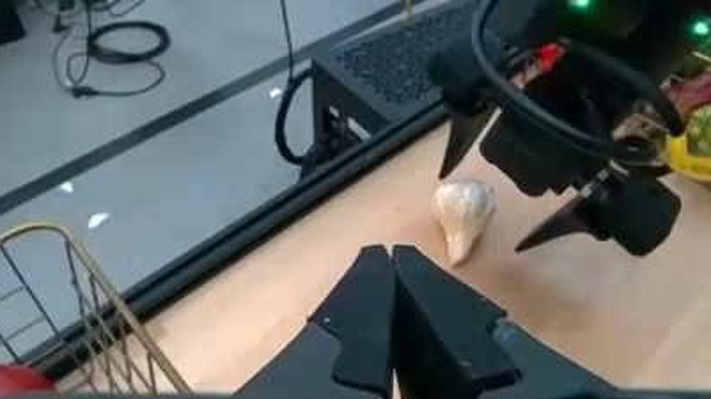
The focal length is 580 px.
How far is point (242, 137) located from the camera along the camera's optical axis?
5.890 ft

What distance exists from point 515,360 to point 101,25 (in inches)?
97.77

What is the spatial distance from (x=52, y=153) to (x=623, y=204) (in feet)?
5.78

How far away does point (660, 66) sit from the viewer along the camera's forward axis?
0.32 meters

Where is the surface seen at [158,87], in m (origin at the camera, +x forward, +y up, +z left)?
(1.960, 0.388, 0.684)

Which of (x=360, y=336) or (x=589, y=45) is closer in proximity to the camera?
(x=360, y=336)

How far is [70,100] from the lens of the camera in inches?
74.84

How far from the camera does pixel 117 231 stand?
5.010ft

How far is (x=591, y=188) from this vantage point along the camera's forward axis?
0.37 meters

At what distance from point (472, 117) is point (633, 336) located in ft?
0.63

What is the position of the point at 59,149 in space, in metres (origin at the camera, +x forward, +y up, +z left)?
(1.739, 0.154, 0.919)

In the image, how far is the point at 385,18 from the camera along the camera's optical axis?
2297mm

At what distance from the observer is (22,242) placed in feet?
4.91

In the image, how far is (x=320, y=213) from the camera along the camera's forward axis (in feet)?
1.56

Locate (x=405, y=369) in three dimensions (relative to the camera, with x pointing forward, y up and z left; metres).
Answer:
(0.089, -0.026, -0.008)

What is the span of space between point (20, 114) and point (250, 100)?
761 mm

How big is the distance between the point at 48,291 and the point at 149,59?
1006 mm

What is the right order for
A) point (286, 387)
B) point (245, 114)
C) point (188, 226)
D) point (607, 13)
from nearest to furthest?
point (286, 387), point (607, 13), point (188, 226), point (245, 114)

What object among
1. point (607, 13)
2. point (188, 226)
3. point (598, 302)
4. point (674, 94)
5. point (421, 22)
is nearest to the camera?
point (607, 13)

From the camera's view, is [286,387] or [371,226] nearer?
[286,387]

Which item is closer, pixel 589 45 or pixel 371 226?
pixel 589 45

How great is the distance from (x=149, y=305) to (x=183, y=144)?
1.44 meters

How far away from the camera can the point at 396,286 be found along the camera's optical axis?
0.290ft
